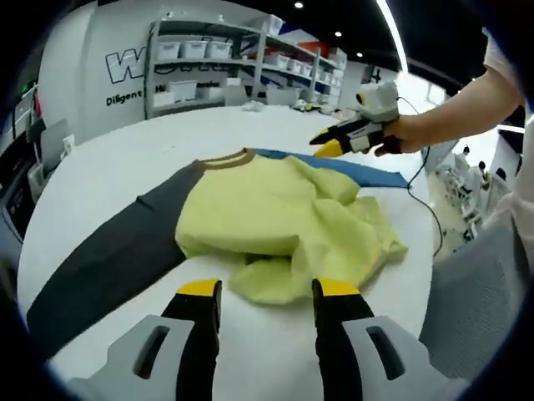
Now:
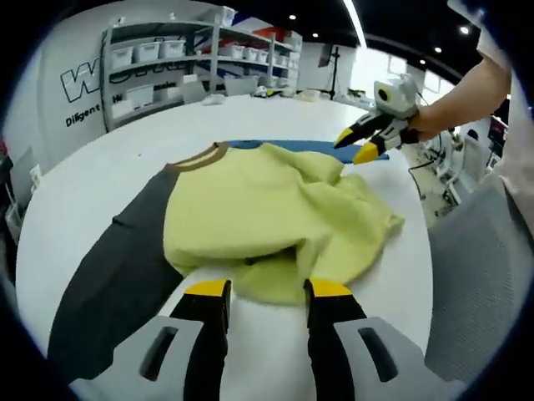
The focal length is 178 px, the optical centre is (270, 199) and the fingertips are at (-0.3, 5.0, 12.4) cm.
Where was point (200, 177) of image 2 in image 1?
[224, 177]
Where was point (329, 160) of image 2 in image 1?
[343, 179]
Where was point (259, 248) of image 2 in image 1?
[259, 245]
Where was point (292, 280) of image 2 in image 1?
[285, 284]
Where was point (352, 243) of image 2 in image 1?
[347, 260]
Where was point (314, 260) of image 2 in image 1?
[308, 269]
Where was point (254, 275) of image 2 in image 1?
[249, 275]
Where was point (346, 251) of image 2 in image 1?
[339, 267]
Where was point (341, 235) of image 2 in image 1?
[339, 251]
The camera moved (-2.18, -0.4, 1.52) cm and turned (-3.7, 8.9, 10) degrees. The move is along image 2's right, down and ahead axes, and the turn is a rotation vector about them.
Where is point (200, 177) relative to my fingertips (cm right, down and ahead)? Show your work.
In image 1: (224, 177)
Lens distortion: too large to triangulate
Depth by eye ≈ 25.8 cm
Right of the camera ≈ -10.8 cm
Down from the camera ≈ -3.5 cm
From the fingertips = (right, down, depth) − fingertips = (-10.8, -3.5, 25.8) − (-0.3, 5.0, 12.4) = (-10.5, -8.5, 13.4) cm
Between the fingers? no
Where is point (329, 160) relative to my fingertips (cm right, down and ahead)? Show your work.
In image 1: (343, 179)
Lens distortion: too large to triangulate
Depth by eye ≈ 25.8 cm
Right of the camera ≈ 9.0 cm
Down from the camera ≈ -6.0 cm
From the fingertips = (right, down, depth) − fingertips = (9.0, -6.0, 25.8) − (-0.3, 5.0, 12.4) = (9.3, -11.0, 13.4) cm
Between the fingers? no
